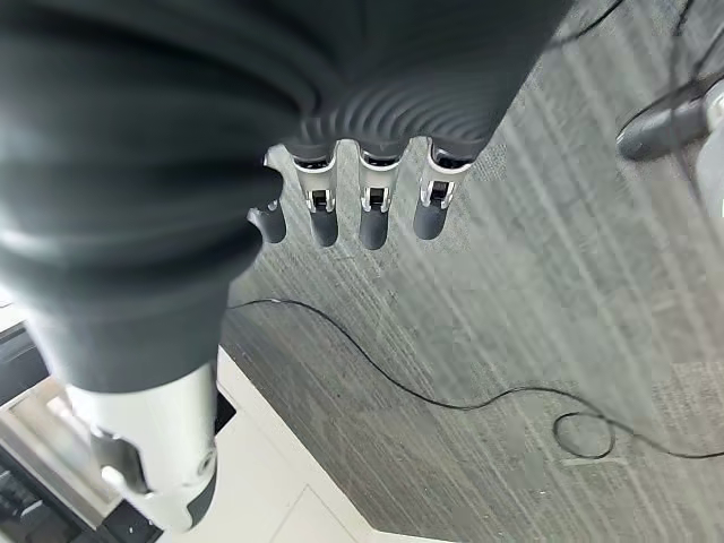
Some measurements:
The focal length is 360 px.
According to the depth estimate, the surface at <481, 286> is 29.7 inches from the camera.
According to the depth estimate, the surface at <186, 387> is 2.6 inches from the camera.
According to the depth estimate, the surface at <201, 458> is 3.1 inches from the camera.
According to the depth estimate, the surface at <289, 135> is 2.6 inches from the camera.
